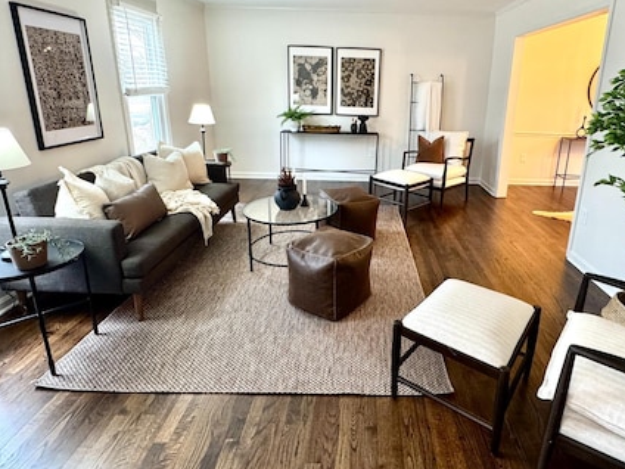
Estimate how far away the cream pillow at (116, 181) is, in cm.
279.9
